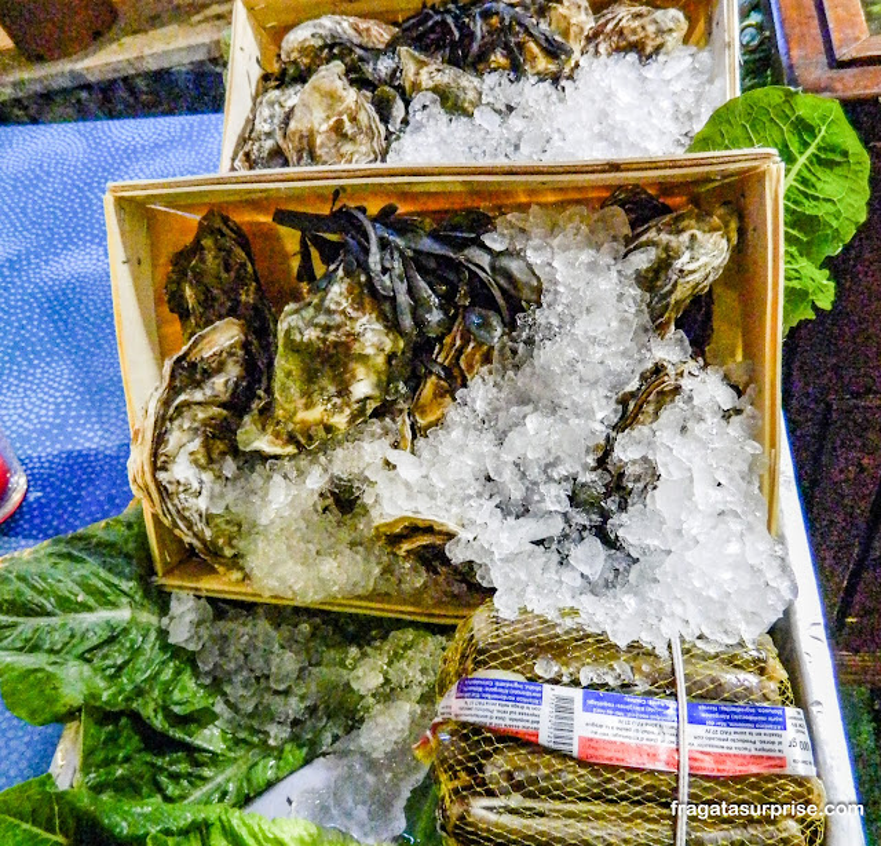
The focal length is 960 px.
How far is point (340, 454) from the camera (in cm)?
47.9
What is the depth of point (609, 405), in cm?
45.1
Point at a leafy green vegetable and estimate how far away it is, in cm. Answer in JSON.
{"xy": [805, 185], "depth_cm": 51.0}
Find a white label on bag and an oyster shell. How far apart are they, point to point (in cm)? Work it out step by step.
White label on bag: at (636, 726), depth ≈ 38.3 cm
Oyster shell: at (197, 436), depth ≈ 47.9 cm
Difference across the image ≈ 23.1 cm
Depth difference = 47.9 - 38.3 = 9.6 cm
Total distance = √(difference across the image² + depth difference²) = √(23.1² + 9.6²) = 25.0 cm
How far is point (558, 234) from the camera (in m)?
0.46
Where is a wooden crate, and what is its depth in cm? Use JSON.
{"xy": [430, 189], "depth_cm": 45.2}
